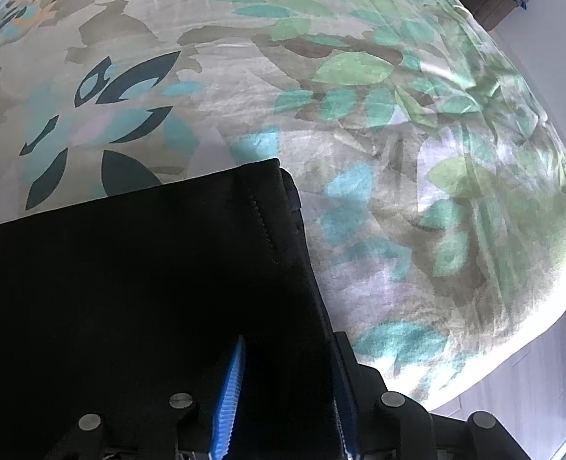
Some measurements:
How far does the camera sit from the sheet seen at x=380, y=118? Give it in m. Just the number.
0.177
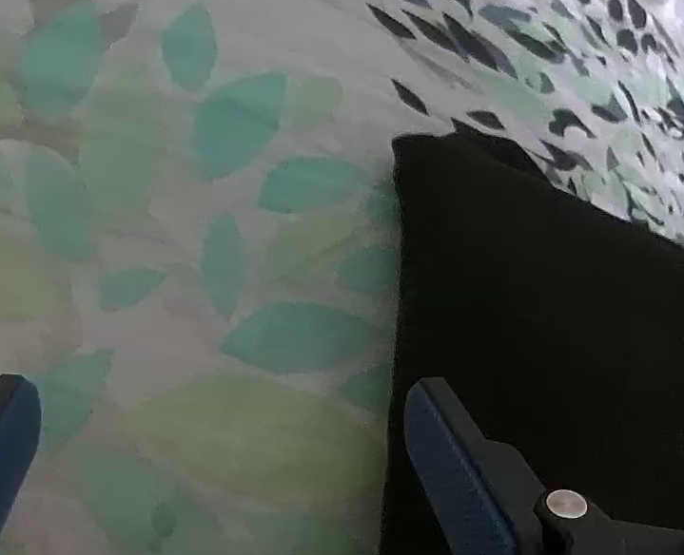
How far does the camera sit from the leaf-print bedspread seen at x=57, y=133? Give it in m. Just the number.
0.190
